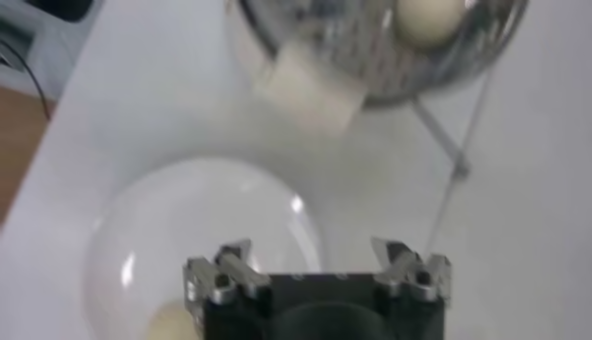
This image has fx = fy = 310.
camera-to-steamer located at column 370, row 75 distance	33.2 centimetres
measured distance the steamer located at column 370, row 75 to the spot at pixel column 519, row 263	48.8 centimetres
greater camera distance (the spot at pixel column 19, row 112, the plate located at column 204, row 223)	The spot at pixel column 19, row 112
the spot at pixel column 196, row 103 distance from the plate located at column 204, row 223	16.4 centimetres
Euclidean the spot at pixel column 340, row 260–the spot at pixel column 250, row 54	32.9 centimetres
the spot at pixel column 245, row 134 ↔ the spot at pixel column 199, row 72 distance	10.3 centimetres
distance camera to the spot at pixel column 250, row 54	35.7 centimetres
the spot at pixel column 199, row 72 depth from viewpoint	41.5 centimetres
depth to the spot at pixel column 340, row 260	48.8 centimetres
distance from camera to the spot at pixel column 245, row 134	43.6 centimetres
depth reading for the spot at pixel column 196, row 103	41.6 centimetres
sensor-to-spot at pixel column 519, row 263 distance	56.4 centimetres
